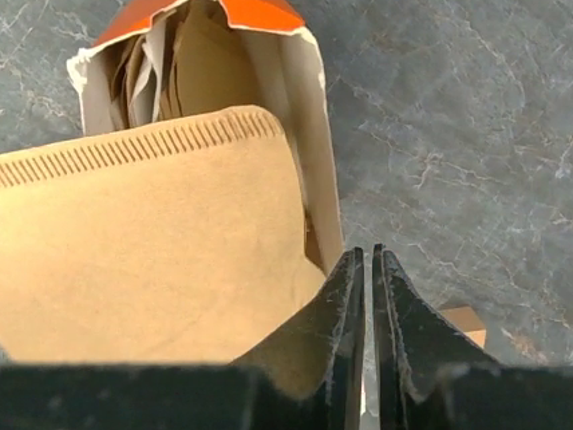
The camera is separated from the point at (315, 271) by 6 in.
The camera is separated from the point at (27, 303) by 7 in.
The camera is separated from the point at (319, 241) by 6 in.
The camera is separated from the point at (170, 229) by 6 in.
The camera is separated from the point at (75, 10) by 10 in.
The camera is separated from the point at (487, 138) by 12 in.
